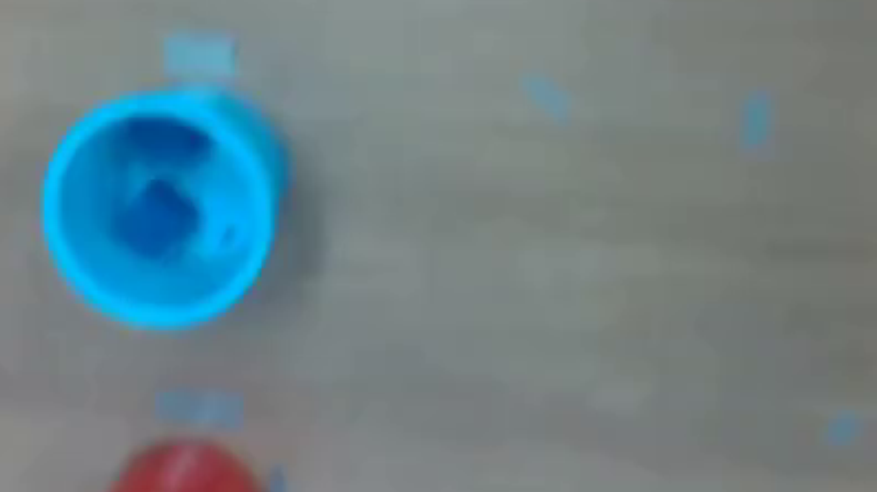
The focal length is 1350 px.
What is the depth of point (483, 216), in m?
0.630
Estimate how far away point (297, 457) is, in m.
0.673
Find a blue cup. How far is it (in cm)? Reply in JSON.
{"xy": [162, 187], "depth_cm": 63.2}
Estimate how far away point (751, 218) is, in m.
0.615
